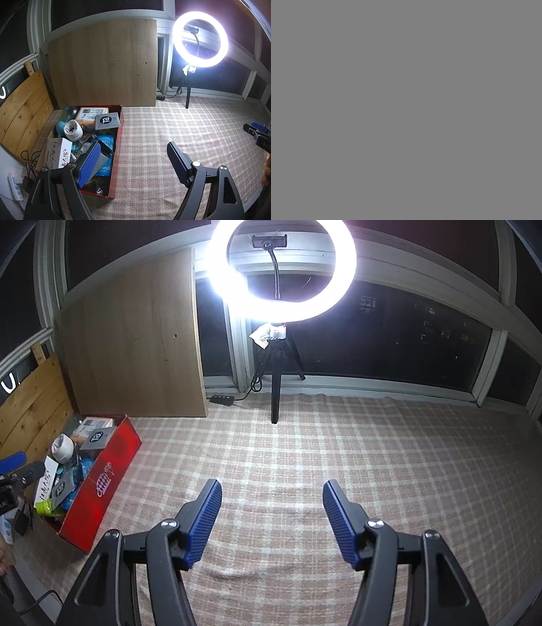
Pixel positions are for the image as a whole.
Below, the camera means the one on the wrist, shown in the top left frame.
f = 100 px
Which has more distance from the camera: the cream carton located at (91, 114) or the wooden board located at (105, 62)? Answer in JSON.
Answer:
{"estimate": "wooden board"}
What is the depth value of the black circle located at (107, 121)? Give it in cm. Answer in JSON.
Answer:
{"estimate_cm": 30.7}
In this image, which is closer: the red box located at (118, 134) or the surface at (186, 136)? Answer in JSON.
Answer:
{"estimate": "red box located at (118, 134)"}
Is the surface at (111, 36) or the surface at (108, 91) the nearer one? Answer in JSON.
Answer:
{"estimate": "surface at (111, 36)"}
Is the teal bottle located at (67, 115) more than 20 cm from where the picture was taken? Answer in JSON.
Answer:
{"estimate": true}
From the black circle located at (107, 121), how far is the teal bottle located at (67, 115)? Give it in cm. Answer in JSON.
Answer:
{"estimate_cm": 16.6}
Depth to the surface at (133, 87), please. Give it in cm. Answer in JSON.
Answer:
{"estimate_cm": 45.3}
